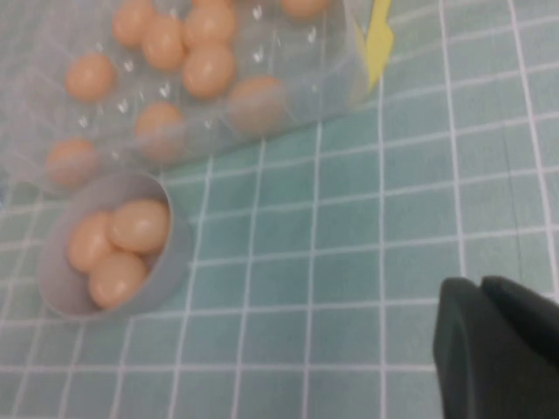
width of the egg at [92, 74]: 4.7cm
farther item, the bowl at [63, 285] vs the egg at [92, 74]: the egg
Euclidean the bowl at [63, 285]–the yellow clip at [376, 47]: 30.3cm
